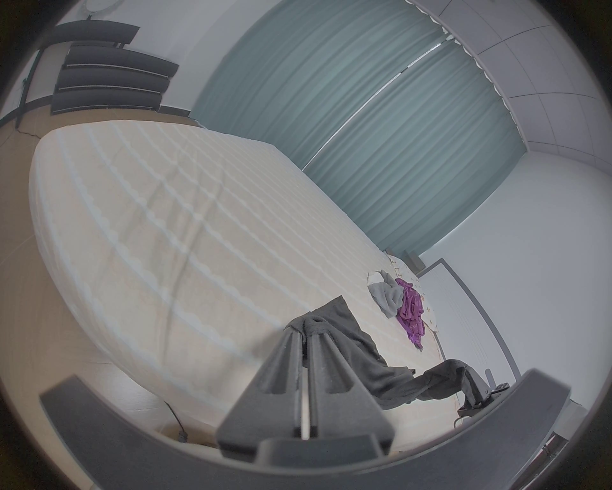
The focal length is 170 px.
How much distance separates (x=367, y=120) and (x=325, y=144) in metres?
0.466

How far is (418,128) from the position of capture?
3.969 feet

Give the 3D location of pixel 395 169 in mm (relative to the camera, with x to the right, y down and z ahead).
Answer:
(905, -758, 1449)

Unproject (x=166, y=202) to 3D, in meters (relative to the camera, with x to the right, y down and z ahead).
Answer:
(-0.256, -0.079, 0.243)

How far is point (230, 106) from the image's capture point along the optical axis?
1403 millimetres

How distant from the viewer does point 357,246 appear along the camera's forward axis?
0.977 m

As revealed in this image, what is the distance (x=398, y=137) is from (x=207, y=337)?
1.915 meters

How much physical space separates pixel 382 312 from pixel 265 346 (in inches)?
21.33

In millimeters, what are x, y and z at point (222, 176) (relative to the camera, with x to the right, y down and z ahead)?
(-241, -198, 430)

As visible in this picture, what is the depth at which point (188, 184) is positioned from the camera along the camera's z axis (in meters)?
0.312

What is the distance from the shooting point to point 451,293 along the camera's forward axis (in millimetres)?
1126

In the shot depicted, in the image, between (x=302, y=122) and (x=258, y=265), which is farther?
(x=302, y=122)

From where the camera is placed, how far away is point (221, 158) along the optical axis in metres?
0.498

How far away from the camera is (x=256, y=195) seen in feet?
1.628

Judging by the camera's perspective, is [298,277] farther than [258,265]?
Yes

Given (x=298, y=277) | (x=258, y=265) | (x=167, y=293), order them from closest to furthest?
1. (x=167, y=293)
2. (x=258, y=265)
3. (x=298, y=277)

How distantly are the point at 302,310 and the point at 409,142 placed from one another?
1812mm

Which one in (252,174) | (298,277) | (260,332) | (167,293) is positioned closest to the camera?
(167,293)

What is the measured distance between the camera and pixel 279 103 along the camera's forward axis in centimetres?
134.4

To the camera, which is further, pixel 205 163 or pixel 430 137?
pixel 430 137

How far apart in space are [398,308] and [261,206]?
26.20 inches

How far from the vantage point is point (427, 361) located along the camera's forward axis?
0.618 metres

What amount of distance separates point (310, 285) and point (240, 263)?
0.183m
